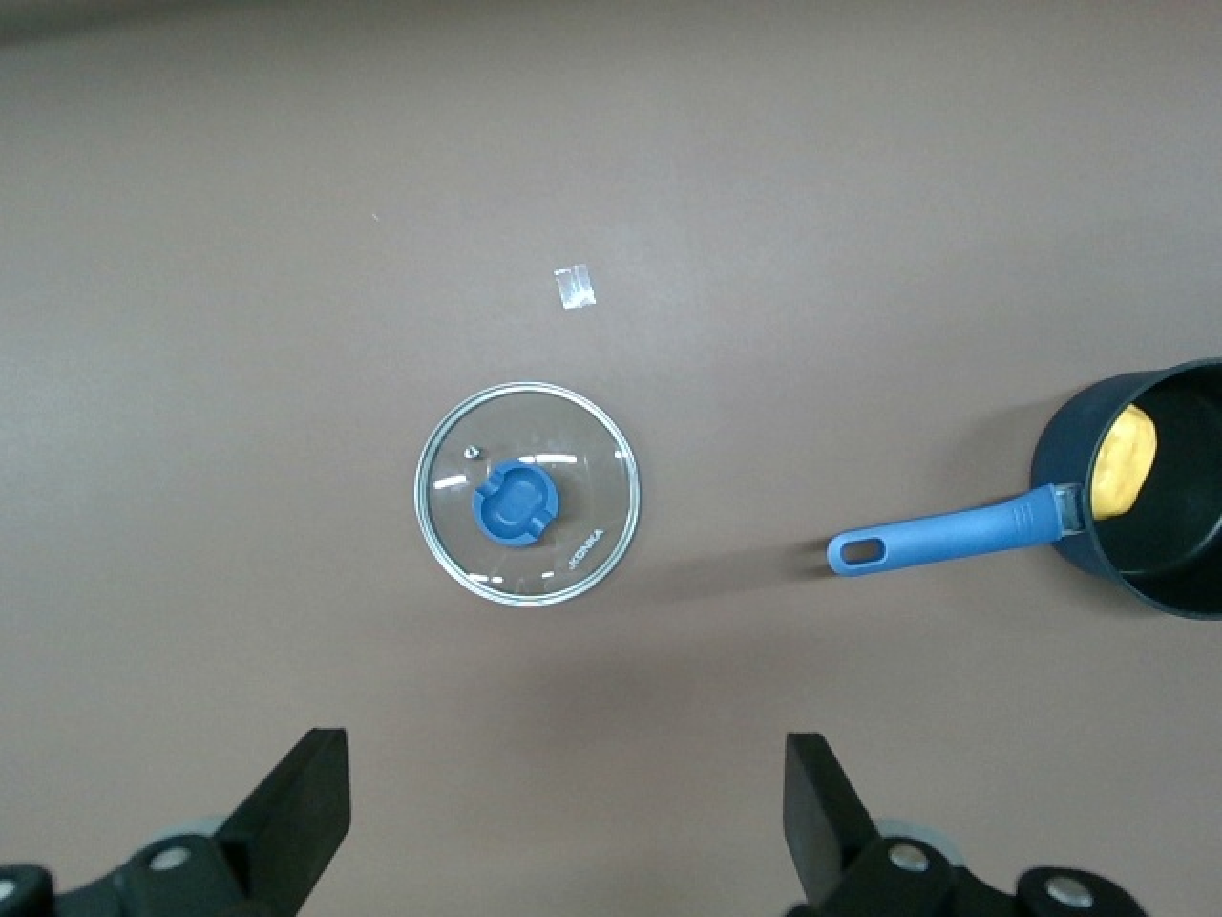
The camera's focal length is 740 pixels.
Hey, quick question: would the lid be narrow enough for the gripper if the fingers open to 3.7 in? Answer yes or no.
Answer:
No.
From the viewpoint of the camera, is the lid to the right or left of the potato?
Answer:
Left.
